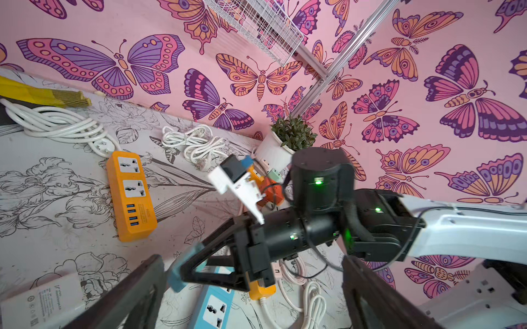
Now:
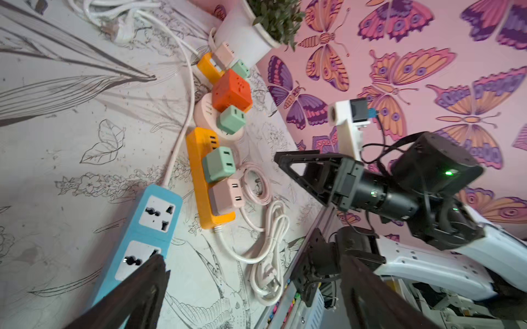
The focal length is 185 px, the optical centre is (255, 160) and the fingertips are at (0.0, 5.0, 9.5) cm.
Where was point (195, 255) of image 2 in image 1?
[246, 321]
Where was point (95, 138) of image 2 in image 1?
[190, 228]
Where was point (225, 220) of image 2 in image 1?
[268, 292]
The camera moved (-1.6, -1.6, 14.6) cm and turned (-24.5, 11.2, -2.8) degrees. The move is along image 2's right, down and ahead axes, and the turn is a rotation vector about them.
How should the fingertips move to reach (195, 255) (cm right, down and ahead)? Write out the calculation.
Same point in image 1: (246, 321)
Lens distortion: small, but non-square pixels can throw off triangulation
Depth by eye ≈ 26.1 cm
Right of the camera ≈ -8.5 cm
Down from the camera ≈ 12.5 cm
Offset = (right, down, depth) - fingertips = (-8.5, 12.5, 26.1) - (0.0, 5.0, 9.5) = (-8.5, 7.5, 16.6) cm
Between the fingers? no
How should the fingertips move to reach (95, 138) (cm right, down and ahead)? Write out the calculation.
Same point in image 1: (190, 228)
Lens distortion: small
With the camera's turn undone = (190, 228) rotated by (24.5, -11.2, 2.8) degrees = (149, 144)
Parallax in x = 149 - 95 = 54 px
Pixels from centre = 149 - 255 = -106 px
Depth = (focal length × move right - pixels from centre × move ahead) / parallax = (185 × (-1.6) - (-106) × 14.6) / 54 = (-296 - (-1547.6)) / 54 = 1251.6 / 54 = 23.2 cm
Right of the camera = (x - centre x) × depth / focal length = (95 - 255) × 23.2 / 185 = -20.1 cm
Down from the camera = (y - centre y) × depth / focal length = (138 - 160) × 23.2 / 185 = -2.8 cm
Offset = (right, down, depth) - fingertips = (-20.1, -2.8, 23.2) - (0.0, 5.0, 9.5) = (-20.1, -7.8, 13.7) cm
Between the fingers? no
